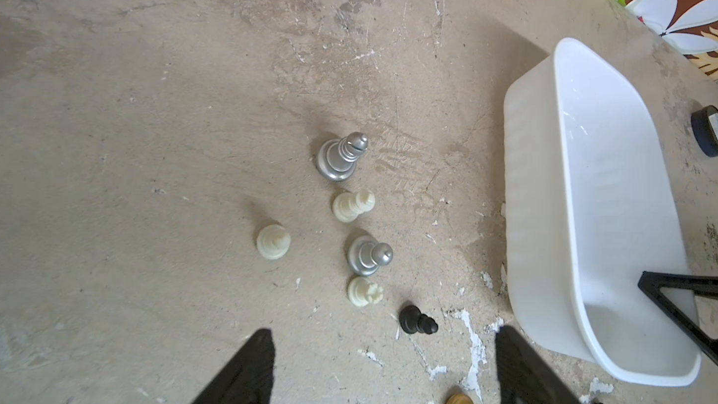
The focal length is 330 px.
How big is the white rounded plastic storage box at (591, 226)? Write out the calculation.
Actual size: about 23.4 cm
Edge pixels: (567, 38), (611, 374)
Apparent size = sqrt((611 - 567)^2 + (374 - 38)^2) = 339 px
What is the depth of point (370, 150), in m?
0.26
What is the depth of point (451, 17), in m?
0.34
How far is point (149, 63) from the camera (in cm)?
20.4
